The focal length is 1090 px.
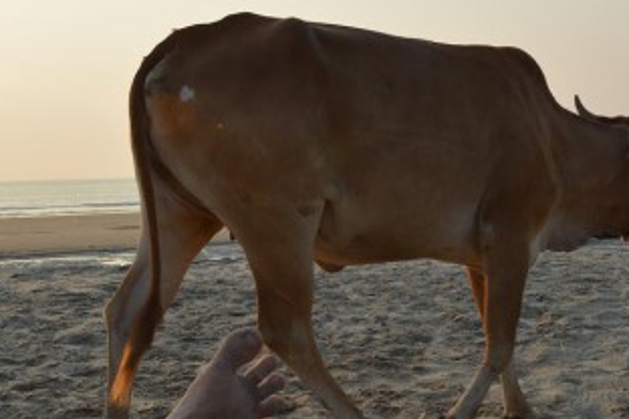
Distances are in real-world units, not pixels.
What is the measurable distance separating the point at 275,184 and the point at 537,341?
3301 millimetres

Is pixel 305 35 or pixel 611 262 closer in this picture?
pixel 305 35

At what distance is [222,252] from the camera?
1584 cm

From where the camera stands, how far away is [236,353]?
11.7 feet

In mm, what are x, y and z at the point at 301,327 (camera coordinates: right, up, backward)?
(-55, -527, -4954)

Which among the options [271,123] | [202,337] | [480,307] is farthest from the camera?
[202,337]

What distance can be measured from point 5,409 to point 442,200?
253 centimetres

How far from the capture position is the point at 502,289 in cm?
530

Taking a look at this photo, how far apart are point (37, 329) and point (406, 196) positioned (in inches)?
165

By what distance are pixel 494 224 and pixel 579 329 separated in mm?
2662

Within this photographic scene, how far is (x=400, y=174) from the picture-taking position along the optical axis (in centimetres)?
508

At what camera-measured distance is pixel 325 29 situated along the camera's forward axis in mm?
5157

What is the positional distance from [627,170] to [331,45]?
2.17 meters

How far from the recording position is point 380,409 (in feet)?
19.0

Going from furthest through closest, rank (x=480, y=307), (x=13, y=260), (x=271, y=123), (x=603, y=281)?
(x=13, y=260), (x=603, y=281), (x=480, y=307), (x=271, y=123)

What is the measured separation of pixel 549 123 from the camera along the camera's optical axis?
19.3 feet

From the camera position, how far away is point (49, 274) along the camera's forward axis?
12655mm

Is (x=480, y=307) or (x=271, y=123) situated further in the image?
(x=480, y=307)

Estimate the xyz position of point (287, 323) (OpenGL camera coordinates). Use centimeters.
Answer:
(-12, -51, -495)

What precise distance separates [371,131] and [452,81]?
0.64 m

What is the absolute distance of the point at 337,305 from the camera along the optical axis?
9351mm

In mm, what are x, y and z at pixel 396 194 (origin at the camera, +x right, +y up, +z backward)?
(381, 71, -5087)

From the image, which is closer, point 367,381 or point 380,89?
point 380,89
